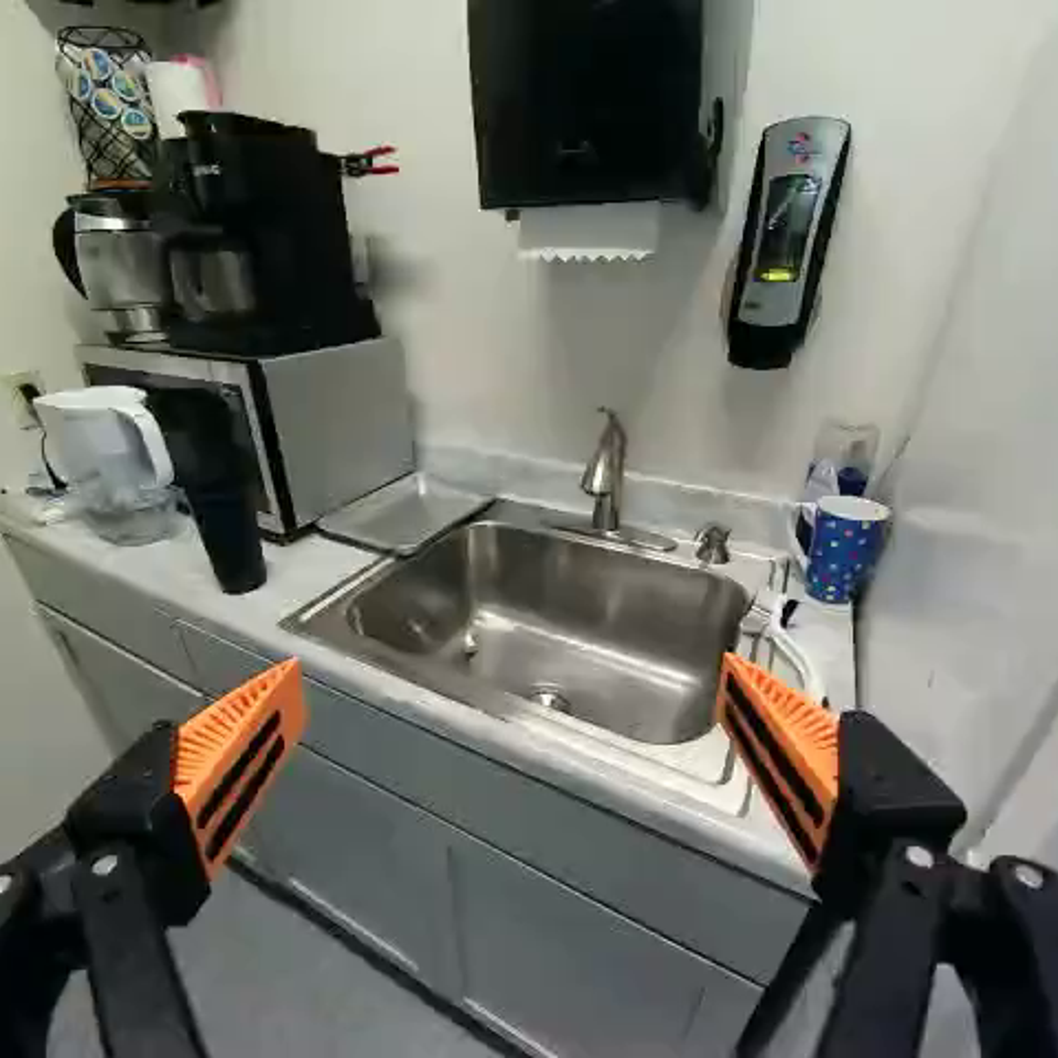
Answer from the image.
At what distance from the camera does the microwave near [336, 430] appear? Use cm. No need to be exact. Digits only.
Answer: 97
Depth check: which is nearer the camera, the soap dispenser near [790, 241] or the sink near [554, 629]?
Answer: soap dispenser
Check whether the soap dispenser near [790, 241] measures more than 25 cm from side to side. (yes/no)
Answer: No
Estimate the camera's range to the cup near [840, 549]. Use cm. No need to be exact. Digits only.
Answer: 72
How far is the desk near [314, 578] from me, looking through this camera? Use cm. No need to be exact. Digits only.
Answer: 84
